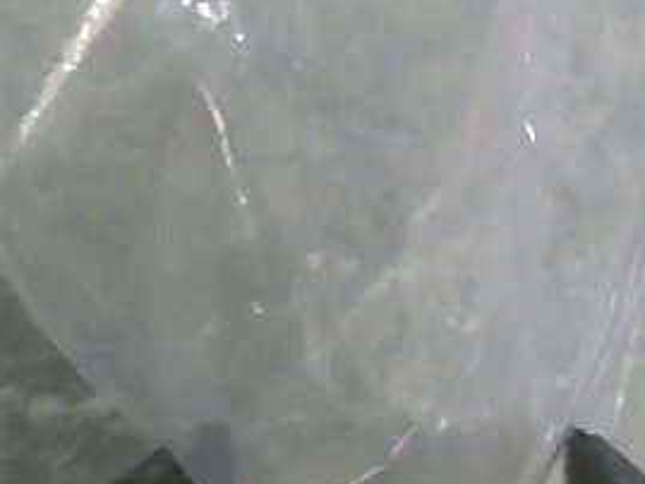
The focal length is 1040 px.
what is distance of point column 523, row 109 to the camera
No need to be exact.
265 mm.
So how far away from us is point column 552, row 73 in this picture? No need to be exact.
271 mm.
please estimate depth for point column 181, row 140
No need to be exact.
194 mm.
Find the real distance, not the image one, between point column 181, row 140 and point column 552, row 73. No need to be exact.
118 mm.
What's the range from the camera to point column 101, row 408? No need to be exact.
193 mm.
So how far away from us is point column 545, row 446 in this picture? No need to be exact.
298 mm.
